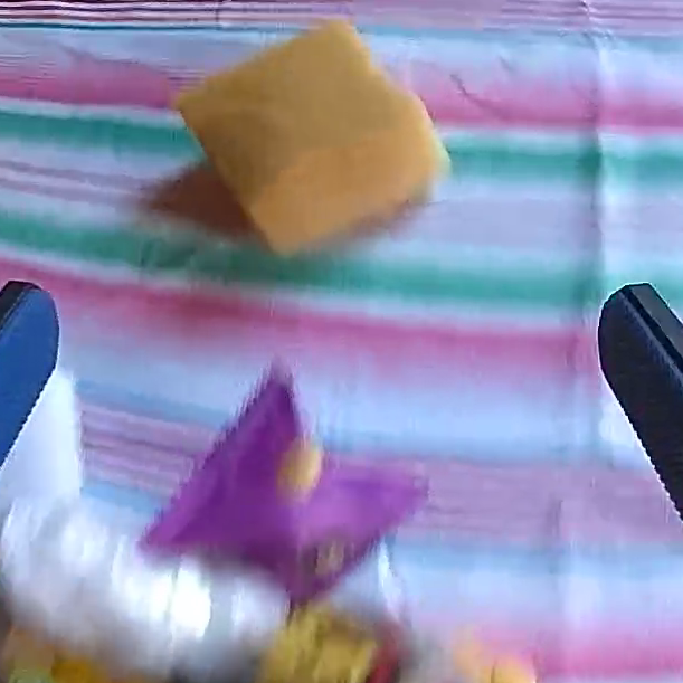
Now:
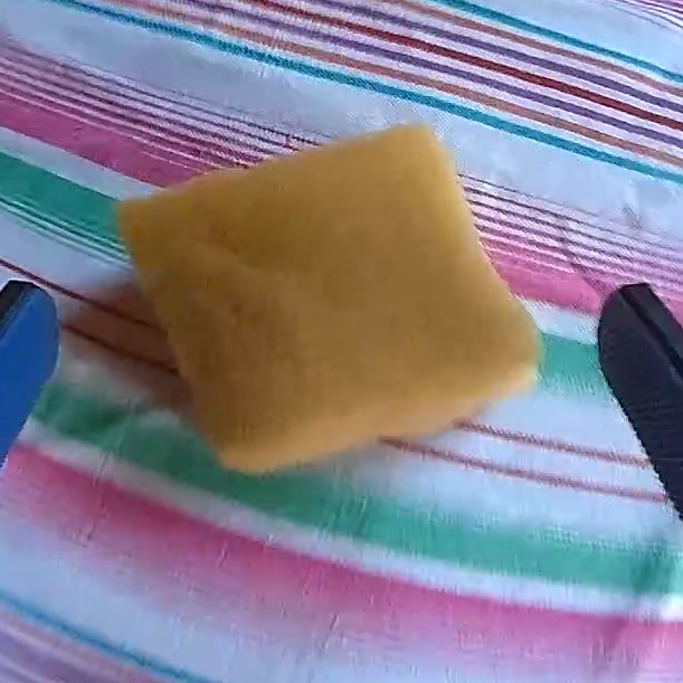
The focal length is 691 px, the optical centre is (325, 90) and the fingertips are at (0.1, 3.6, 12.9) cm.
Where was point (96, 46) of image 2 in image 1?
[148, 47]
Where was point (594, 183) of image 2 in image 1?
[476, 51]
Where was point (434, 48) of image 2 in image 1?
[360, 0]
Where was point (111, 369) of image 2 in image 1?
[185, 222]
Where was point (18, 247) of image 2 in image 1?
[119, 168]
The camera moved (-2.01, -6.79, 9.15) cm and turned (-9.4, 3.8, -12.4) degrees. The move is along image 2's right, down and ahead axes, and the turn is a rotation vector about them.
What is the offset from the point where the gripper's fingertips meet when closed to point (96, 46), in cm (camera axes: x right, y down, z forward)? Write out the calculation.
In image 1: (148, 47)
Lens distortion: small
Corrected for the turn = (148, 47) rotated by (9.4, -3.8, 12.4) degrees = (119, -115)
Parallax in y = -115 − 46 = -161 px
Pixels from centre = -115 − 90 = -205 px
Depth = (focal length × move down − pixels from centre × move ahead) / parallax = (691 × (-6.79) − (-205) × 9.15) / (-161) = (-4691.89 − (-1875.75)) / (-161) = -2816.14 / (-161) = 17.5 cm
Right of the camera ≈ -6.0 cm
Down from the camera ≈ -1.2 cm
Offset = (right, down, depth) − fingertips = (-6.0, -1.2, 17.5) − (0.1, 3.6, 12.9) = (-6.1, -4.8, 4.6) cm
Between the fingers? no
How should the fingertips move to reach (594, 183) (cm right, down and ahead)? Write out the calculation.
In image 1: (476, 51)
Lens distortion: large, but it has little effect on this depth
Corrected for the turn = (476, 51) rotated by (9.4, -3.8, 12.4) degrees = (448, -34)
Parallax in y = -34 − 183 = -217 px
Pixels from centre = -34 − 90 = -124 px
Depth = (focal length × move down − pixels from centre × move ahead) / parallax = (691 × (-6.79) − (-124) × 9.15) / (-217) = (-4691.89 − (-1134.6)) / (-217) = -3557.29 / (-217) = 16.4 cm
Right of the camera ≈ 6.8 cm
Down from the camera ≈ 2.4 cm
Offset = (right, down, depth) − fingertips = (6.8, 2.4, 16.4) − (0.1, 3.6, 12.9) = (6.7, -1.2, 3.5) cm
Between the fingers? no
